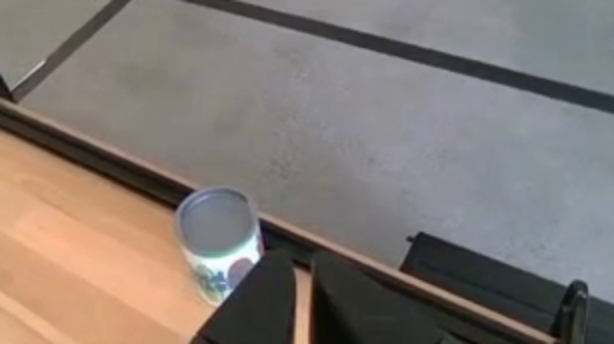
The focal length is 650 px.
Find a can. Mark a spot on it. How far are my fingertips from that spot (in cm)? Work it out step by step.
Where the fingertips would meet: pixel (300, 286), depth ≈ 10.9 cm
Can: pixel (219, 219), depth ≈ 49.8 cm
Forward = object depth - fingertip depth = 49.8 - 10.9 = 38.9 cm
Right of the fingertips ≈ -2.5 cm
Down from the fingertips ≈ 1.5 cm
Distance = sqrt(forward^2 + right^2 + down^2) = sqrt(38.9^2 + (-2.5)^2 + 1.5^2) = 39.0 cm
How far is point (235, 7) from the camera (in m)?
2.276
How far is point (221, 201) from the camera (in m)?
0.506
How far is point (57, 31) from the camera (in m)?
2.317
